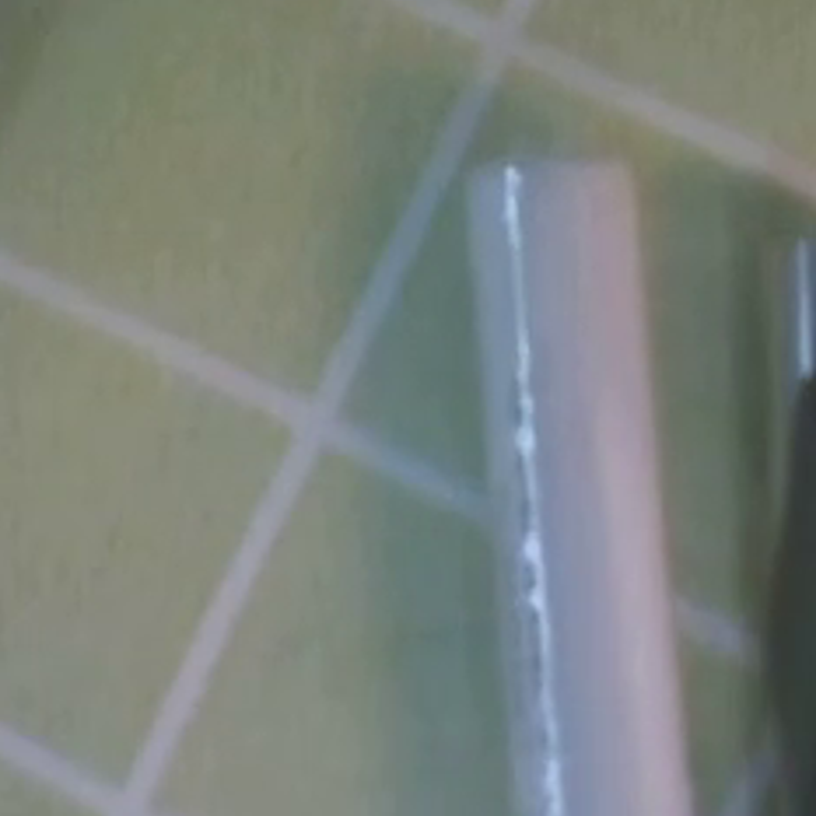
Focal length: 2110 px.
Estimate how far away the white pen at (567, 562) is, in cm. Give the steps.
Real size ≈ 1.4 cm
Endpoints: (503, 568), (663, 554)
Apparent size = √((663 − 503)² + (568 − 554)²) = 161 px
Distance = focal length × real size / apparent size = 2110 × 1.4 / 161 = 18.3 cm
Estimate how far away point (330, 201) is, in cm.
20.0
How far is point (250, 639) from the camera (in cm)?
19.7
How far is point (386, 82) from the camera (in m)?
0.200
